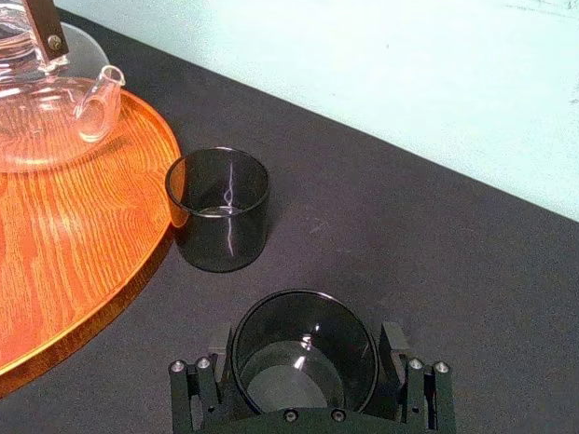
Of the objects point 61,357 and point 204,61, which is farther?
point 204,61

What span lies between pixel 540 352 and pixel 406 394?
0.145m

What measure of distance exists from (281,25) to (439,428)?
0.372m

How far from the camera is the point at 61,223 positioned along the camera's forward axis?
26.1 cm

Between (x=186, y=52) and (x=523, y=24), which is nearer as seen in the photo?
(x=523, y=24)

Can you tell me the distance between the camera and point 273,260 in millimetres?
262

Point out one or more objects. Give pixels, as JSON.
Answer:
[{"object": "glass", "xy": [303, 319]}]

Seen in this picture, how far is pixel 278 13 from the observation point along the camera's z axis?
36.9cm

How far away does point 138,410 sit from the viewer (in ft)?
0.618

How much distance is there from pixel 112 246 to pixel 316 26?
0.273m

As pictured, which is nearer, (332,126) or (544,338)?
(544,338)

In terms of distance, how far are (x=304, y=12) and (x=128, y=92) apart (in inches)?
7.38

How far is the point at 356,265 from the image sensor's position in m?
0.266

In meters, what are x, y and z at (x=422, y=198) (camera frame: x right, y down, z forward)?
(0.118, -0.016, 0.322)

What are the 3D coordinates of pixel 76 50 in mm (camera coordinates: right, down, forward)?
(-159, -125, 277)

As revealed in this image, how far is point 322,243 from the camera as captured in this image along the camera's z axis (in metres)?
0.276

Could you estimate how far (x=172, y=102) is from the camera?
0.391 meters

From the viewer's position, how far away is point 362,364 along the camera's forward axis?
0.587 feet
